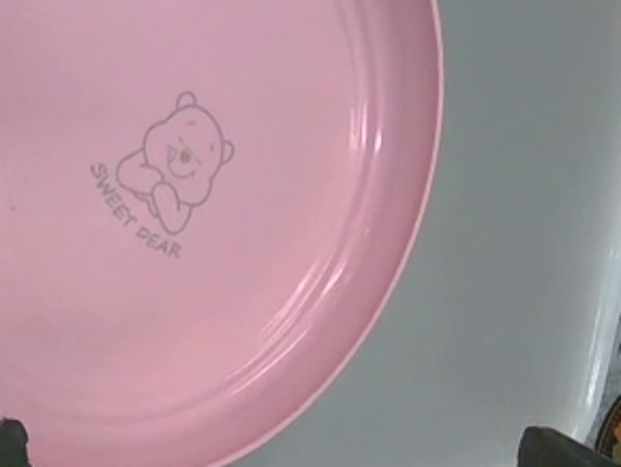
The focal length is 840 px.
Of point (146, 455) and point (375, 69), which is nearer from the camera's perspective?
point (146, 455)

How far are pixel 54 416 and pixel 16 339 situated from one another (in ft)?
0.091

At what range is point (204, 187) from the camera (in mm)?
267

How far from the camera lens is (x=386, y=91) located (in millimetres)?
301

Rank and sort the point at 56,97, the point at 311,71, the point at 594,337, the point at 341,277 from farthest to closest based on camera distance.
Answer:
the point at 594,337 > the point at 341,277 > the point at 311,71 > the point at 56,97

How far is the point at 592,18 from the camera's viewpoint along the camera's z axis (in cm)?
33.5

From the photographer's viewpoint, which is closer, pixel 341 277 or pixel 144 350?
pixel 144 350

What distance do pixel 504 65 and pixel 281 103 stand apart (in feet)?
0.399

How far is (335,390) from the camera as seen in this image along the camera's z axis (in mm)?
349

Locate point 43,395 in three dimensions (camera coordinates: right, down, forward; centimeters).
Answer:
(-7.6, 4.6, 23.4)

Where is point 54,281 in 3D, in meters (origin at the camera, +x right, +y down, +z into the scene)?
(-0.072, 0.014, 0.233)

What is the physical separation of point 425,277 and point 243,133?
5.78 inches

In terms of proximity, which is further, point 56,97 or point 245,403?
point 245,403

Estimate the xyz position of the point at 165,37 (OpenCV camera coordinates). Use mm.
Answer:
(-41, -55, 245)

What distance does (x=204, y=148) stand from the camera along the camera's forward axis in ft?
0.864

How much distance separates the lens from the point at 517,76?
355 mm

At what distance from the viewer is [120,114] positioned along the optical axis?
24.0 centimetres

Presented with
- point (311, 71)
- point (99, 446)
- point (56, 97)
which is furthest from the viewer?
point (311, 71)

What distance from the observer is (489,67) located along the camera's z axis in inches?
14.29

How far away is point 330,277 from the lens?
305 millimetres

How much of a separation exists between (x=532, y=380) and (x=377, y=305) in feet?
0.287

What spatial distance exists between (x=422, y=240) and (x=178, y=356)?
15.6 centimetres

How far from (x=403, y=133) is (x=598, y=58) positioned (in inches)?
3.42
